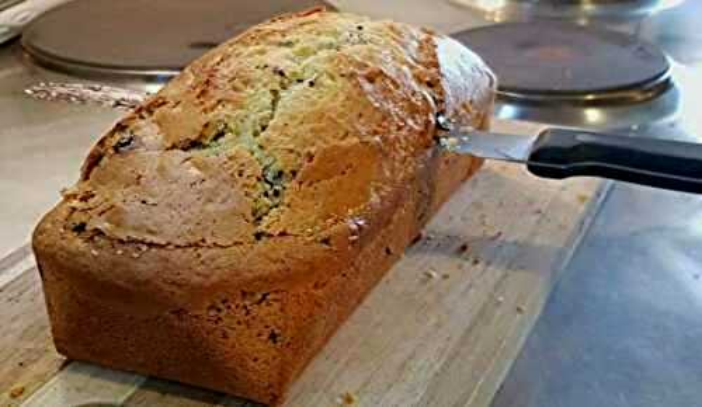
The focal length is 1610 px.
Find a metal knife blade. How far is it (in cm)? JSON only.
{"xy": [489, 145], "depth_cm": 96.9}
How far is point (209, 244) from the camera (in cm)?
83.1
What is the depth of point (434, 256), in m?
0.958
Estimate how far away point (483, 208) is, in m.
1.008
